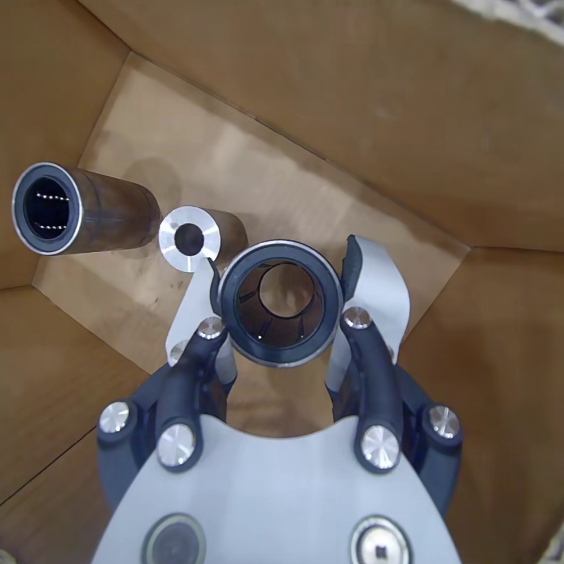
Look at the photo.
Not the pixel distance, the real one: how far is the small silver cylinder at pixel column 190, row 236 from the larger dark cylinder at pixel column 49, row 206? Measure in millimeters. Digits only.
89

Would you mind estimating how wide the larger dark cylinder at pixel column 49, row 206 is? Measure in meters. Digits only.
0.046

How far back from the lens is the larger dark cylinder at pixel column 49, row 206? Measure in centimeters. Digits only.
15.8

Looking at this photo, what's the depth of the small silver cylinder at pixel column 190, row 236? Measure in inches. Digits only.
6.3

